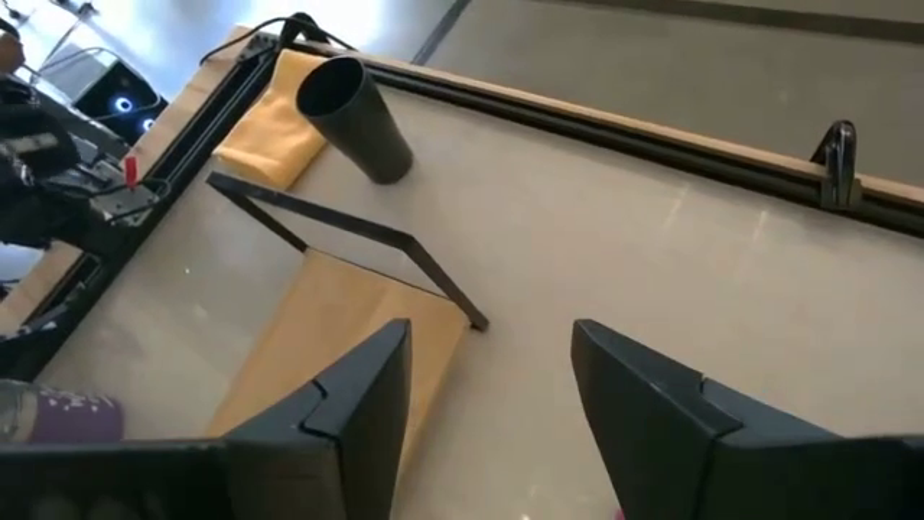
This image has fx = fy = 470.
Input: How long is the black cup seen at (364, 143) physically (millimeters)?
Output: 139 mm.
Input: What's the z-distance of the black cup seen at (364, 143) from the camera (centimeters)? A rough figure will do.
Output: 48 cm.
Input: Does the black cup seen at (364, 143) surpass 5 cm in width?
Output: Yes.
